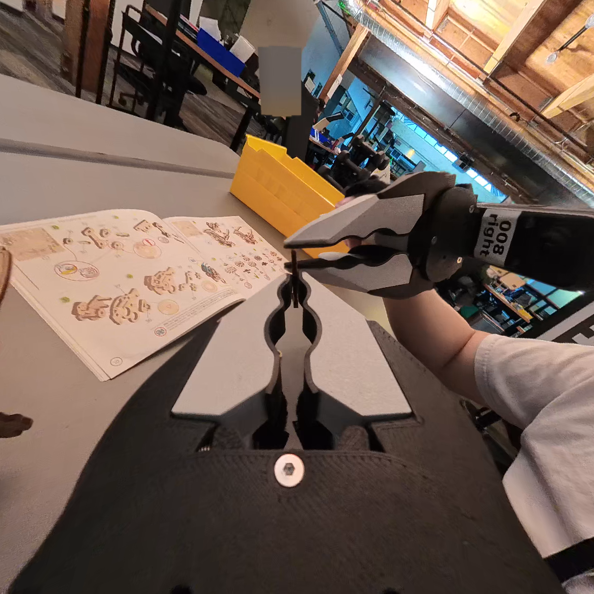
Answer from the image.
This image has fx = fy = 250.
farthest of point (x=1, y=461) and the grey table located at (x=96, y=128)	The grey table located at (x=96, y=128)
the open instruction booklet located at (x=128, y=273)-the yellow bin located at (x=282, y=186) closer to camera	The open instruction booklet
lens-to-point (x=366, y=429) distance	2.4 in
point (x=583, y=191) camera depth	166.3 in
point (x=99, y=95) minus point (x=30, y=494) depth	60.7 in
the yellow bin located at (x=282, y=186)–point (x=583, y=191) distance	251.2 in
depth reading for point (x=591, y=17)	100.8 in
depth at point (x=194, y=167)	18.3 in
